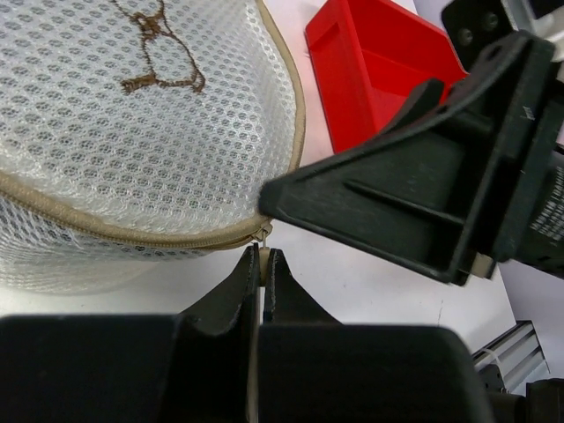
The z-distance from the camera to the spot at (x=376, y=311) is 0.395 m.
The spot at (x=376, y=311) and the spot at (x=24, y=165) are 0.373 m apart.
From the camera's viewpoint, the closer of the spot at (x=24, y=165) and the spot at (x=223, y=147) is the spot at (x=24, y=165).
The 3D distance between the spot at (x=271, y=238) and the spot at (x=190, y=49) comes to 0.224 m.
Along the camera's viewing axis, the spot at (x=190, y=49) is 0.130 m out.
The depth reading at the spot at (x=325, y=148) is 0.418 m.
